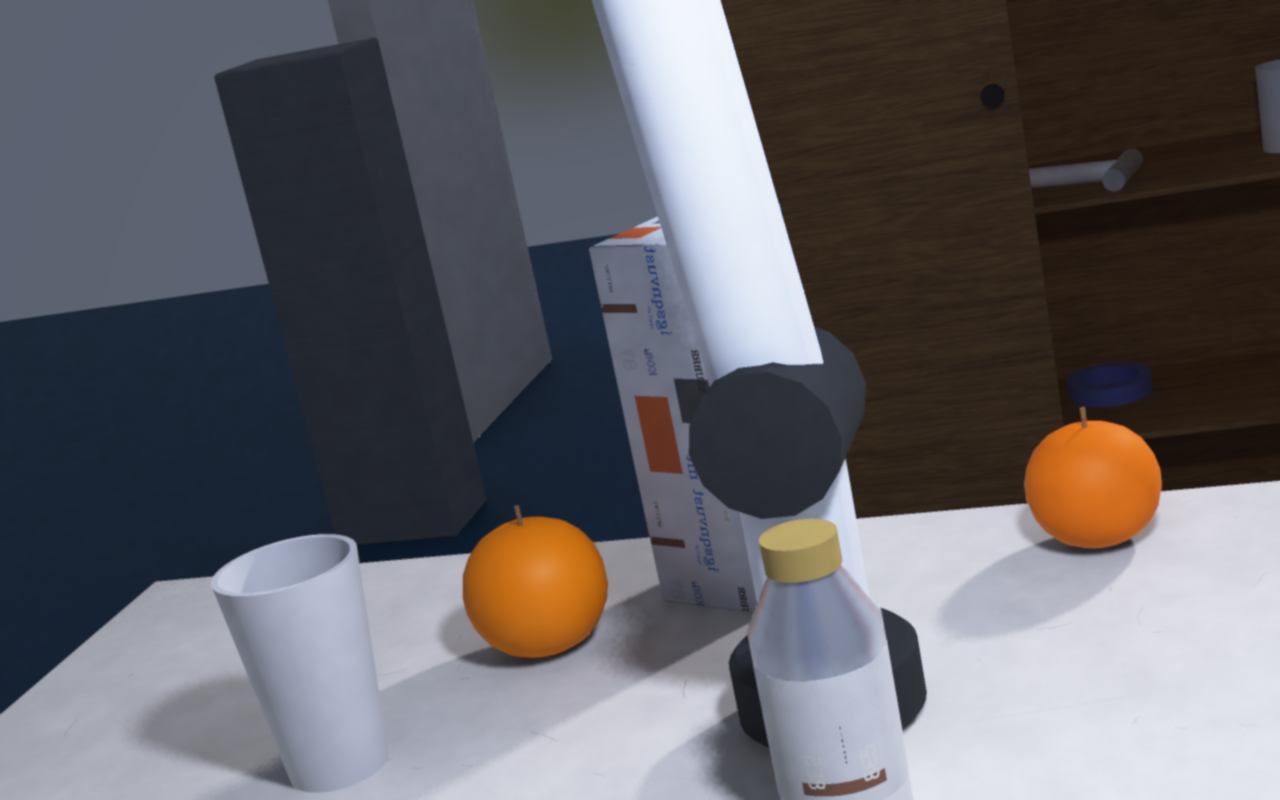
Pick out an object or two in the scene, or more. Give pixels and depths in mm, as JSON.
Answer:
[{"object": "cup", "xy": [308, 656], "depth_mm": 792}]

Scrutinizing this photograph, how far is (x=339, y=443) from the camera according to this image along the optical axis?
3.26 meters

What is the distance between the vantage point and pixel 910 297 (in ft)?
7.22

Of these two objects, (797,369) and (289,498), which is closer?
(797,369)

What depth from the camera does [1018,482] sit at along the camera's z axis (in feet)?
7.38

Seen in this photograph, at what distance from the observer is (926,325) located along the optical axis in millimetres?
2208

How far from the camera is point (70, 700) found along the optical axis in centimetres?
98.0

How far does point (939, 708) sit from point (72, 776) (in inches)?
16.81

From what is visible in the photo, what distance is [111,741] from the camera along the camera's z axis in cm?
91.8

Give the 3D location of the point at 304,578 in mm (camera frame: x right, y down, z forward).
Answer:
(-157, 84, 843)

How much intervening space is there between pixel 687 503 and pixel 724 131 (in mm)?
264

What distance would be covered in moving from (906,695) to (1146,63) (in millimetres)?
1743

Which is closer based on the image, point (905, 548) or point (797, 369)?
point (797, 369)

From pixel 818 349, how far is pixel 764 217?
62 millimetres

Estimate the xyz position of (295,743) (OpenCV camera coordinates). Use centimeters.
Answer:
(-15.5, 15.5, 81.0)

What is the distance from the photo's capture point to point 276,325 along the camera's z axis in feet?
17.43

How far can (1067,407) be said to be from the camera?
2358 mm

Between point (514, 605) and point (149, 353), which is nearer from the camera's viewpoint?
point (514, 605)
